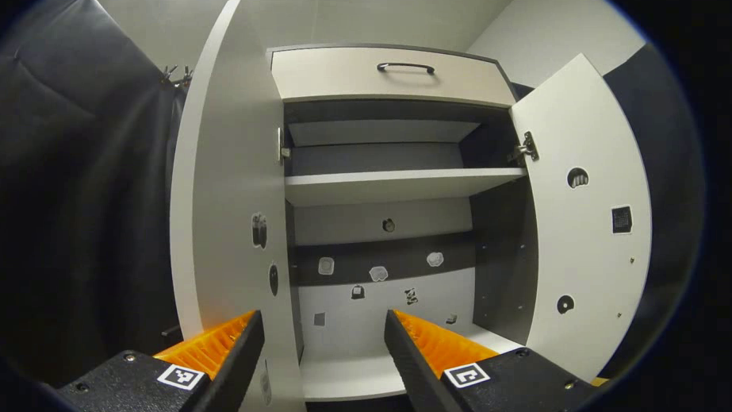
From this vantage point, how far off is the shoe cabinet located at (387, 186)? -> 44 centimeters
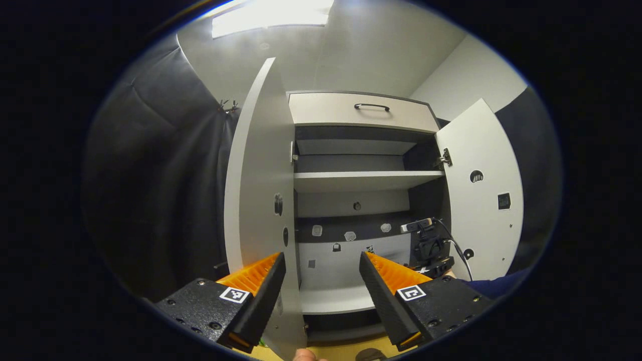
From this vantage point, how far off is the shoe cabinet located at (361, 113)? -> 43 centimeters
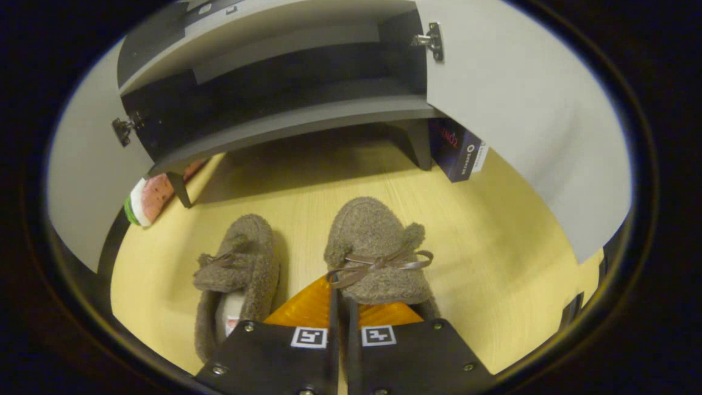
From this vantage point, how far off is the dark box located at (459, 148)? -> 23 centimeters
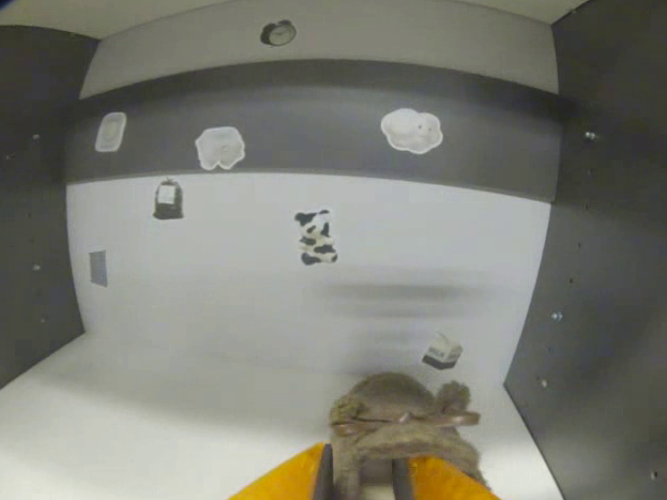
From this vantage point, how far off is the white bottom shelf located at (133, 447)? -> 19 centimeters
